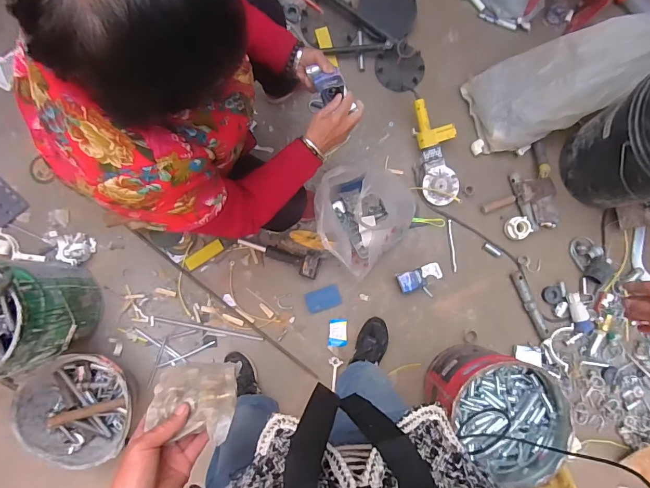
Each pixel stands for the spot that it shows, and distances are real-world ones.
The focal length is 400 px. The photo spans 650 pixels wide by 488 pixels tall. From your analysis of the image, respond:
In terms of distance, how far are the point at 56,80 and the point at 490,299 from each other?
4.029 ft

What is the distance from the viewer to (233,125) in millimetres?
658

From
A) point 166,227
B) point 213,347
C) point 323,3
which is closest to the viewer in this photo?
point 166,227

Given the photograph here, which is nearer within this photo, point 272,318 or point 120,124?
point 120,124

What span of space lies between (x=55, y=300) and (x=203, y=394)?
769mm

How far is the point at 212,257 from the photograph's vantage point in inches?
49.61

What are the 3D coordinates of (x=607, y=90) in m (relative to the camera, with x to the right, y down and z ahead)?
(0.847, -0.459, 1.168)

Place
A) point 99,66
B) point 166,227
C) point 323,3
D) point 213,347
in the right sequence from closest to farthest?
point 99,66 → point 166,227 → point 213,347 → point 323,3

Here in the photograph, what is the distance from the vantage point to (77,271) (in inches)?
48.67

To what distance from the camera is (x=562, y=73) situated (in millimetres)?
1186

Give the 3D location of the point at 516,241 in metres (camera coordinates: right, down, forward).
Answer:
(0.624, -0.007, 1.273)

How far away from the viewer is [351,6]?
52.79 inches

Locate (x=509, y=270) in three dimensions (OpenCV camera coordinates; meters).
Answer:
(0.602, 0.086, 1.273)

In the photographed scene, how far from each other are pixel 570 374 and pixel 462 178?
2.358ft

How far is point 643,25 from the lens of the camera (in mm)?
1163

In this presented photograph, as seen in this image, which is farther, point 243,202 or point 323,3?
point 323,3

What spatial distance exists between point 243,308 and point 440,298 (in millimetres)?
620

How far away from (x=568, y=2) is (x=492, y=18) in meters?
0.29

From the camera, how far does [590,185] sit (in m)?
1.24

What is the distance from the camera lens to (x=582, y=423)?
1240mm

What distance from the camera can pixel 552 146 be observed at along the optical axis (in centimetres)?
133.4

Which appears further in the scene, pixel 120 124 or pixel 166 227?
pixel 166 227

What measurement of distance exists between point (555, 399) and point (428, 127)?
0.85 metres
